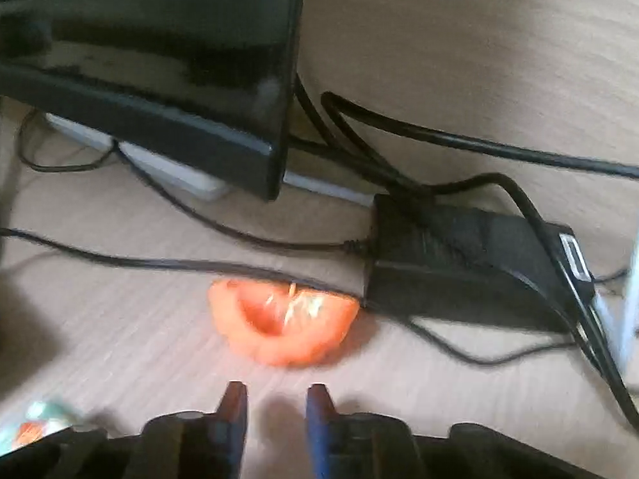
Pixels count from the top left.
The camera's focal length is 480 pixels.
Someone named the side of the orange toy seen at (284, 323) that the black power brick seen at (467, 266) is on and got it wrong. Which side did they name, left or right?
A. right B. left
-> B
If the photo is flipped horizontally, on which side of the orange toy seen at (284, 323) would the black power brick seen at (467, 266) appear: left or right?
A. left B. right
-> A
